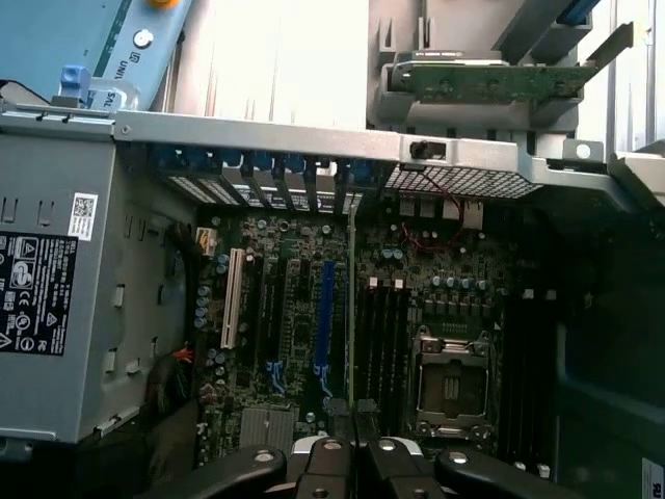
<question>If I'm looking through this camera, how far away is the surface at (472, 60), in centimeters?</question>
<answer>32.2 cm</answer>
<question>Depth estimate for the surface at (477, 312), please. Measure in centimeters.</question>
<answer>36.0 cm</answer>
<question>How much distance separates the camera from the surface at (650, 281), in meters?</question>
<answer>0.260 m</answer>
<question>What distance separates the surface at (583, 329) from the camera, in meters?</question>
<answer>0.330 m</answer>
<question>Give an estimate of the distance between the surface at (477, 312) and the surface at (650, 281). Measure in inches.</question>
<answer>5.1 in</answer>
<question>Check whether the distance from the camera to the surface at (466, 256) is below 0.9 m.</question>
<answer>Yep</answer>
